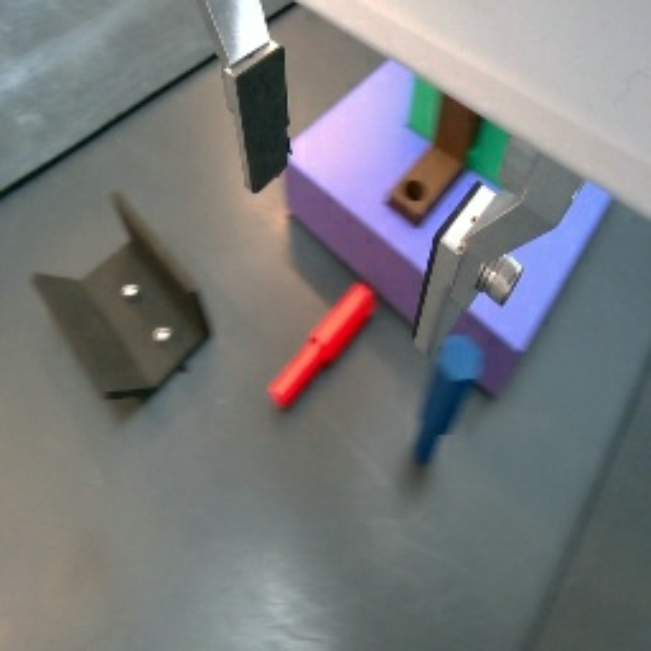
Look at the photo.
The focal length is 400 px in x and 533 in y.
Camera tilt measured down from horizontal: 55°
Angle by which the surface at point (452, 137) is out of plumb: 2°
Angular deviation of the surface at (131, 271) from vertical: 89°
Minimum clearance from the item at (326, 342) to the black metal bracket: 67mm
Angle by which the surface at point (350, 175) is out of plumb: 90°
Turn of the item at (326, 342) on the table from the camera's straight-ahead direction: 48°
